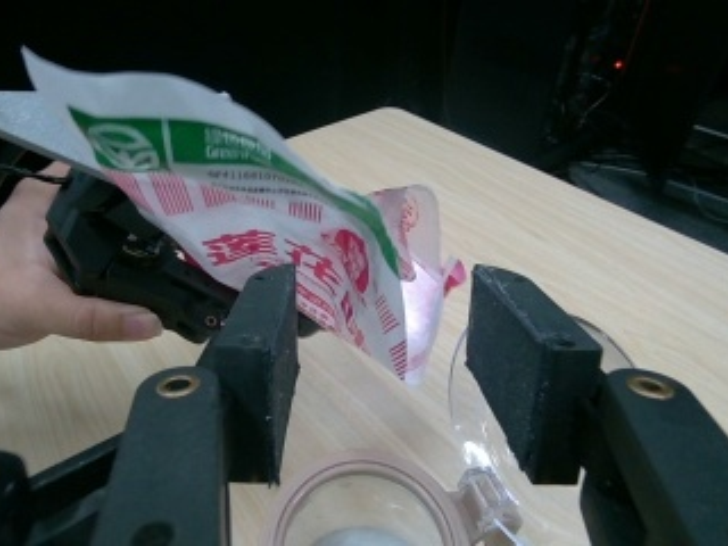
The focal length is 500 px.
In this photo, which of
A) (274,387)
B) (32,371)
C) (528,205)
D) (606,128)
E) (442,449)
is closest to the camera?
(274,387)

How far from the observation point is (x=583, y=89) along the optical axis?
70.58 inches

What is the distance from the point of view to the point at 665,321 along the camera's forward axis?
1.333 ft

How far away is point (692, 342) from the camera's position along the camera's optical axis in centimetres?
39.0

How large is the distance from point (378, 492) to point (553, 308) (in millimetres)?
170

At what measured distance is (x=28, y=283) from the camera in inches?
8.36

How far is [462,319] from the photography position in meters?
0.402

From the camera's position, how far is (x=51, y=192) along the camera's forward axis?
0.220m

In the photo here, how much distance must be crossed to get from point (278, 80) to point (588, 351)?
1.366 meters

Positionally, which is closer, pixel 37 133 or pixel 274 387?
pixel 274 387

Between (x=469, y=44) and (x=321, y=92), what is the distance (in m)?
0.481

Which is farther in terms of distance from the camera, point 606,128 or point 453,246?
point 606,128

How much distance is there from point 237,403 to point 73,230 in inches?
6.28

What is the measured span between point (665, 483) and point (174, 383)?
0.199 feet

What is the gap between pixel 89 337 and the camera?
0.215 m

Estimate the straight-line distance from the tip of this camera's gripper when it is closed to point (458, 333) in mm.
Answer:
290

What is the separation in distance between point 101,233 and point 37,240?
0.044 meters

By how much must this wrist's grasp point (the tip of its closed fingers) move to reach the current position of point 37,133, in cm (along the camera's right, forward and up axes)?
(-10.6, 3.7, 5.0)

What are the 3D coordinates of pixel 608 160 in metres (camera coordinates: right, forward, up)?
(0.895, 1.843, 0.413)

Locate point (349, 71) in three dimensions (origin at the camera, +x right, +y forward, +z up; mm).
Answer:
(-44, 1435, 586)

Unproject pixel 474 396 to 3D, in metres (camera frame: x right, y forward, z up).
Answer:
(0.044, 0.198, -0.049)

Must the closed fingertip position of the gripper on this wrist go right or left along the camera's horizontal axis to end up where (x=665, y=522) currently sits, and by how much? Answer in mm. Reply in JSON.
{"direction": "right", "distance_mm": 27}

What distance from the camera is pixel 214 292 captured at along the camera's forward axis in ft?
0.711

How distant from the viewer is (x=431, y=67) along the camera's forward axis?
155.1 cm

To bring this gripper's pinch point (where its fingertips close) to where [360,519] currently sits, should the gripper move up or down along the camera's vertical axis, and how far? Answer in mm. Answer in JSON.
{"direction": "down", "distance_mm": 125}

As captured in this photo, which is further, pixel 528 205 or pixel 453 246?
pixel 528 205

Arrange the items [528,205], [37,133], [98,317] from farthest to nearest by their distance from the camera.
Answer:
[528,205] → [98,317] → [37,133]
